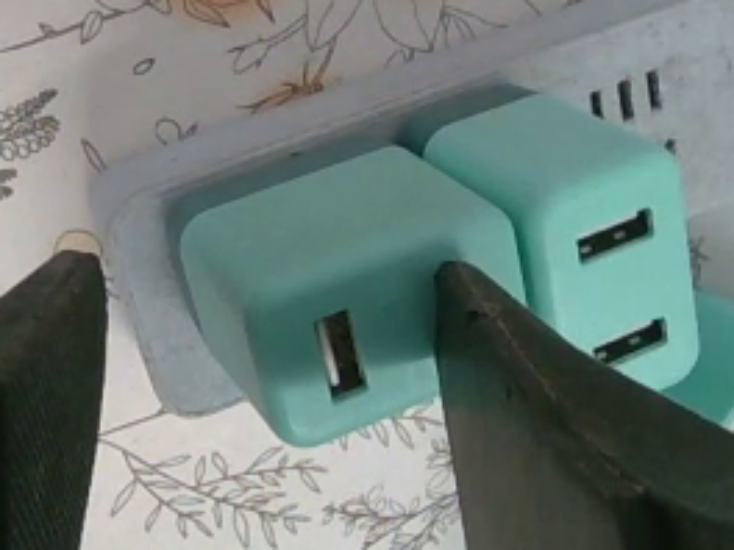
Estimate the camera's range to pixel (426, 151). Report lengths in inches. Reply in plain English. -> 7 in, roughly.
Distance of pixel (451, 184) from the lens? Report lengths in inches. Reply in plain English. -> Roughly 6 in from the viewpoint.
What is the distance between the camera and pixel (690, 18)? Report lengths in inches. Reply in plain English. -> Roughly 8 in.
